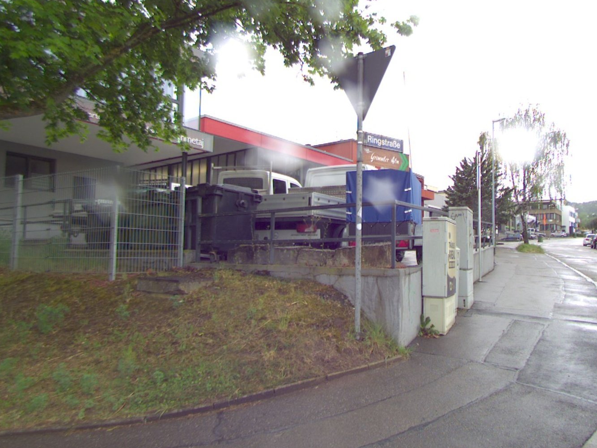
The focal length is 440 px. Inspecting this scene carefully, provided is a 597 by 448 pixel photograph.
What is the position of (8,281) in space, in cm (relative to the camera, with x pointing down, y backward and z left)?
(82, -700, 427)

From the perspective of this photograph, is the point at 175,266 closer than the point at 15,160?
Yes

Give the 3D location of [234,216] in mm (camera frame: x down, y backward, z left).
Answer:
(-118, -7263, 1020)

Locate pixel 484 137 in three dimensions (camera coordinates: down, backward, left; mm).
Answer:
(-8186, -41939, -18158)

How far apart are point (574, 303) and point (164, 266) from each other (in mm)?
6933

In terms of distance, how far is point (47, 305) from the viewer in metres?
6.00

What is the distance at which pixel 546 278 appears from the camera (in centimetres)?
1198

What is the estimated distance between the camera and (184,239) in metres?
7.13

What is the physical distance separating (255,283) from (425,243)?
7.25ft

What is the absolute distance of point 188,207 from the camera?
740cm

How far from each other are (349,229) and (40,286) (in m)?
4.68

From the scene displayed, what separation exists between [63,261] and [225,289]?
157 inches

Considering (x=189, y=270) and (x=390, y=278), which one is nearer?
(x=390, y=278)

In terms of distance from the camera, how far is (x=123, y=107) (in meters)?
8.21

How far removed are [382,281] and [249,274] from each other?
2.01 metres

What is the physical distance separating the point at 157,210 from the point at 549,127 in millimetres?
40623

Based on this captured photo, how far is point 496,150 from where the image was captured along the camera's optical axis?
42079 mm

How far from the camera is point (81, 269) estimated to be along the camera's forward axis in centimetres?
686

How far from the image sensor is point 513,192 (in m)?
42.6

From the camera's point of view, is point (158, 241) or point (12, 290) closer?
point (12, 290)

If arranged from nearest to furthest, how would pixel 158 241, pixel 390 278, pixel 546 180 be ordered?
pixel 390 278 → pixel 158 241 → pixel 546 180

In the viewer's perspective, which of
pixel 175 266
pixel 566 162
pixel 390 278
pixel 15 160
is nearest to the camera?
pixel 390 278

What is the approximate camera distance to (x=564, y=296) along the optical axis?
836 centimetres
